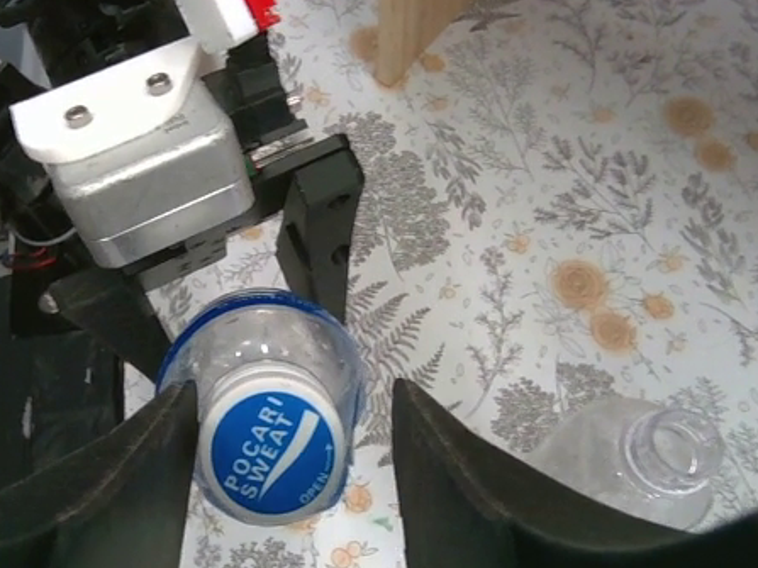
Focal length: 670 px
### What's the distance between the gripper's fingertips and the blue-labelled bottle in cm? Roughly is fine. Just the number.
1

### Please report the distance between the lens and the blue bottle cap. I need it in cm. Roughly is fine. Just the number.
13

